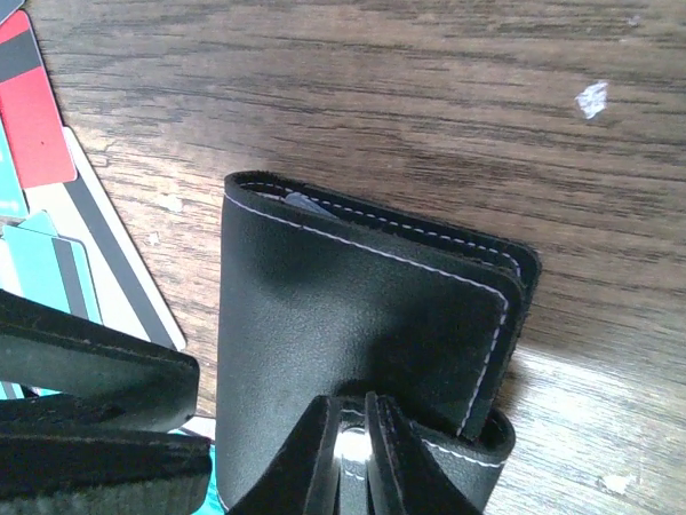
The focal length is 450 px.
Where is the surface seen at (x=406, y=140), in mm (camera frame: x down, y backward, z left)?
(-26, -98, -14)

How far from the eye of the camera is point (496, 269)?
0.265 ft

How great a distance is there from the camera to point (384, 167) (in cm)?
10.3

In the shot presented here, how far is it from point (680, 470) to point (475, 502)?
0.144ft

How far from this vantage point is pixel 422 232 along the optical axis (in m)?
0.100

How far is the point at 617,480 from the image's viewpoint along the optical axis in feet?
0.331

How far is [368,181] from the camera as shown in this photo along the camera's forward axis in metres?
0.106

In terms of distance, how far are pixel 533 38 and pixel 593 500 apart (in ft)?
0.343

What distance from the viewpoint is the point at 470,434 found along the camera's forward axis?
92mm

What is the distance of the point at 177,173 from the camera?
0.133 m

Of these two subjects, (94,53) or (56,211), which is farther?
(56,211)

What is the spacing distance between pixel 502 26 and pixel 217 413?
4.81 inches

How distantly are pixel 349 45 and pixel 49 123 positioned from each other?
0.381 ft

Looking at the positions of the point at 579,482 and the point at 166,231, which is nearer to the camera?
the point at 579,482

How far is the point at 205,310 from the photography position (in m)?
0.148

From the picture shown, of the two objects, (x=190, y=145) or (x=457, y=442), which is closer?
(x=457, y=442)

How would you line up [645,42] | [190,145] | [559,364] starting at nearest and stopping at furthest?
[645,42], [559,364], [190,145]

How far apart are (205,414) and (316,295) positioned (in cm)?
9.9

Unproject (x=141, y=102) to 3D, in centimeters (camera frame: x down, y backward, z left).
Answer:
(-4.6, -13.1, 6.0)

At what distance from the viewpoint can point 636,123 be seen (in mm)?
78

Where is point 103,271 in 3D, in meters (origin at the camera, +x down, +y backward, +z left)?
(0.005, -0.166, 0.090)

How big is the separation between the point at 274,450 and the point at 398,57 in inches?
3.97

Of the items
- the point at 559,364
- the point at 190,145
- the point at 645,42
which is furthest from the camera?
the point at 190,145
